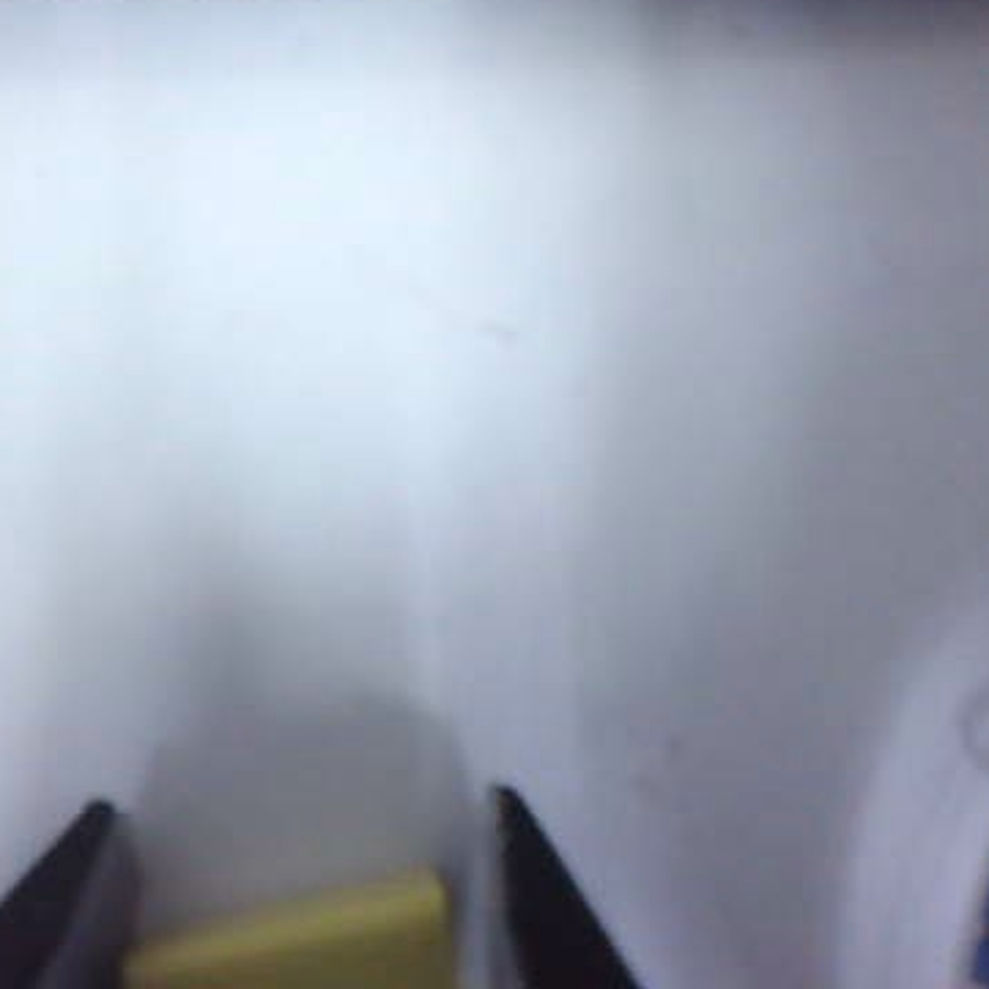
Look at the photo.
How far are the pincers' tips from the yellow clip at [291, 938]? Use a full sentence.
The yellow clip at [291, 938] is located 1.0 centimeters from the end effector's fingertips.
